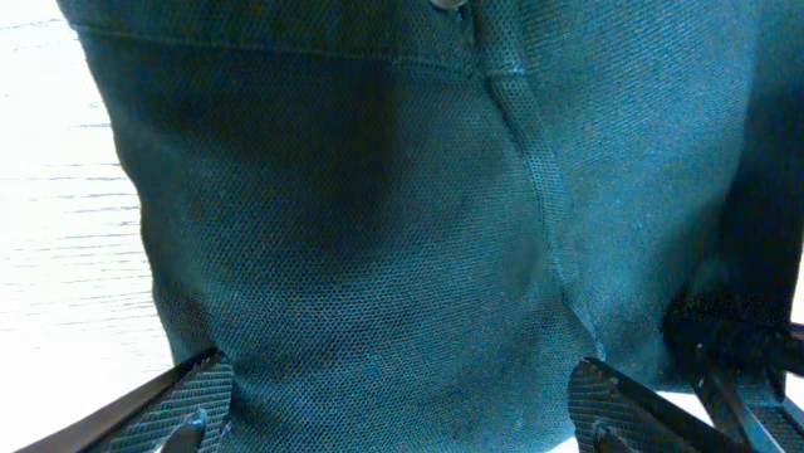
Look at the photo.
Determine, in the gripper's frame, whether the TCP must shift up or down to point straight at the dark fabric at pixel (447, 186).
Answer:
up
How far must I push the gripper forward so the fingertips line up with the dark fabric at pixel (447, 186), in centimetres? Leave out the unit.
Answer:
2.8
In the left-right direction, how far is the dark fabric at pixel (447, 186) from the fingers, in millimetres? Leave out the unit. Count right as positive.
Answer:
12
